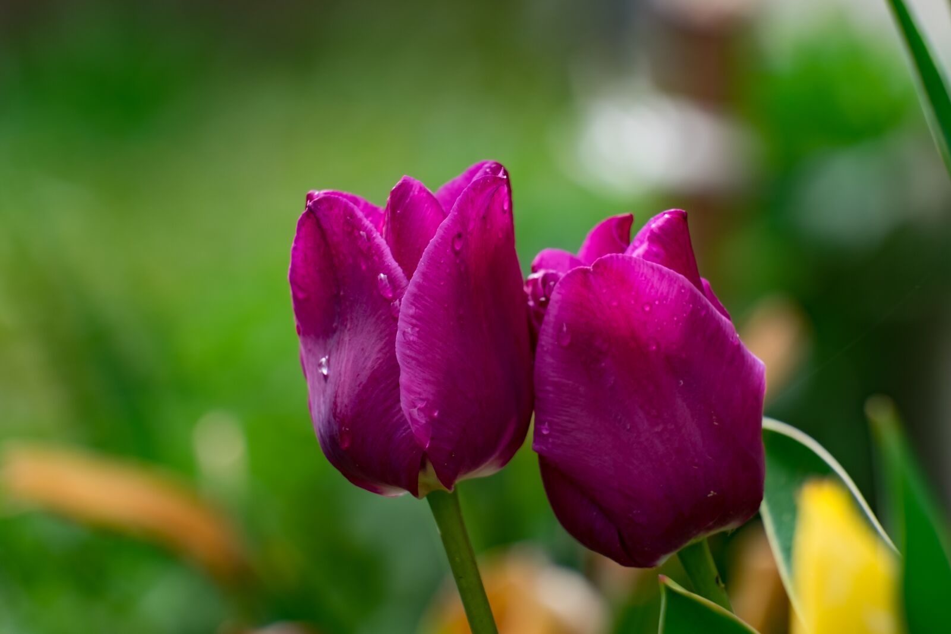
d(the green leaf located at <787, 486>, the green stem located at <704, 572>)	0.050m
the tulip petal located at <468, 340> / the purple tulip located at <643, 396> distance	0.032m
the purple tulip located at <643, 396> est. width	0.039m
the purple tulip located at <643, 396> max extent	0.058m
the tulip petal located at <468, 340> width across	0.023m
